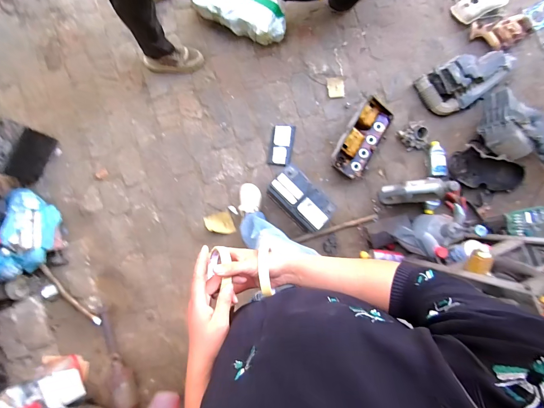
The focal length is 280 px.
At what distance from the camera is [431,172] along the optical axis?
1.384m

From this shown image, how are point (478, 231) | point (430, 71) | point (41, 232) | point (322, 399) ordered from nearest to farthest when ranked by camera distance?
point (322, 399)
point (478, 231)
point (41, 232)
point (430, 71)

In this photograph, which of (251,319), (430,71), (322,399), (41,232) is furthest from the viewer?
(430,71)

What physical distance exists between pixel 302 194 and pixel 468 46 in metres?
1.241

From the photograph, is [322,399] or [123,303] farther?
[123,303]

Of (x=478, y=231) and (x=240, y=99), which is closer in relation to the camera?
(x=478, y=231)

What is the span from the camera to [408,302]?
38.2 cm

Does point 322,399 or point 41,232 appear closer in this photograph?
point 322,399

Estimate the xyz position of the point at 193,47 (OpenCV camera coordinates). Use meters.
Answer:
(-0.393, -0.788, 1.391)

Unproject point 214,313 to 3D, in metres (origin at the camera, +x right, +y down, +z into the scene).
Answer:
(-0.084, 0.158, 0.401)

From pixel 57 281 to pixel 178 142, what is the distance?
86.3cm

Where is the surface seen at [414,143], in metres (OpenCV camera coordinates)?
(0.712, -0.304, 1.388)

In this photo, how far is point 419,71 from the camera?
1.423m

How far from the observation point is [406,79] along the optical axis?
144.3 cm

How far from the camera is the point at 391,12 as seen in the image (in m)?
1.462

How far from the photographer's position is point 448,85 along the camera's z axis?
135.0 centimetres

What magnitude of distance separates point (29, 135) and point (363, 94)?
1557 mm

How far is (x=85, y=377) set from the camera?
4.244 feet

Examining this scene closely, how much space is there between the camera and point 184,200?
4.531ft

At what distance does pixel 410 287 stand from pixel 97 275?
4.654ft

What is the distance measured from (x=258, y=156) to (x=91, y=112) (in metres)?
0.848

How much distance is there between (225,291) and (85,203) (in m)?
1.245

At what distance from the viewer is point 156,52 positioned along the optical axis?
4.203 feet
